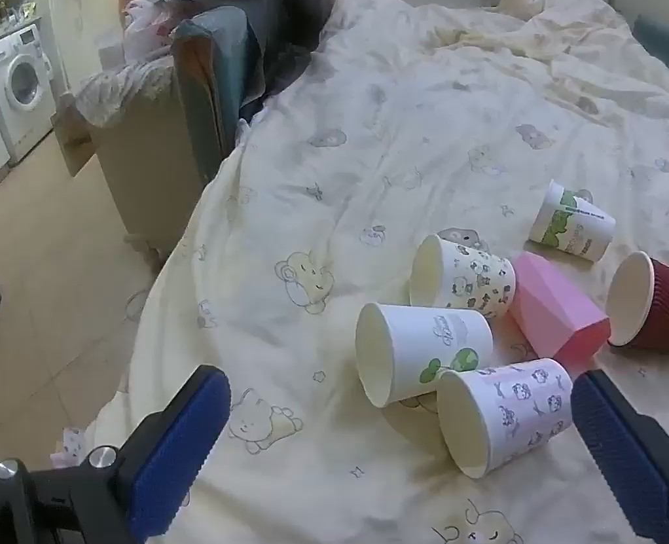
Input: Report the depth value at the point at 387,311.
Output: 25.1 cm
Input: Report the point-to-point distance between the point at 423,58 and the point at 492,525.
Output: 91.5 cm
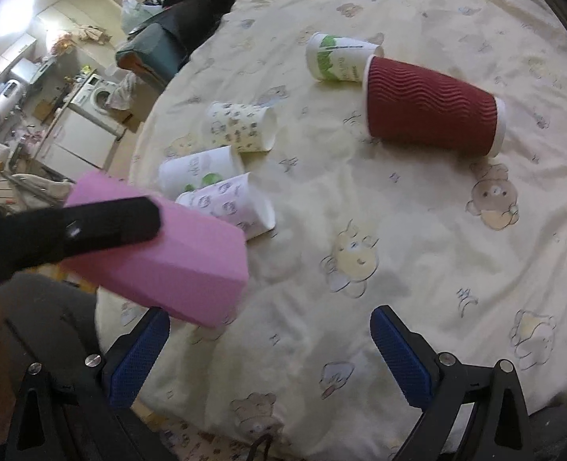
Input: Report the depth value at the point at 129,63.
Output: 42.1 cm
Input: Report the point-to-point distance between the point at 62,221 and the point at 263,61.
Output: 44.3 cm
